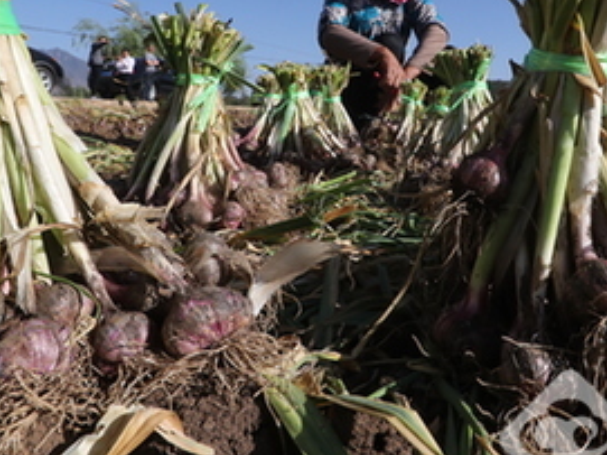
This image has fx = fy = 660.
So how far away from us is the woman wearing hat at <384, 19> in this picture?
2.88 meters

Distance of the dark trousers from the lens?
3.36 meters

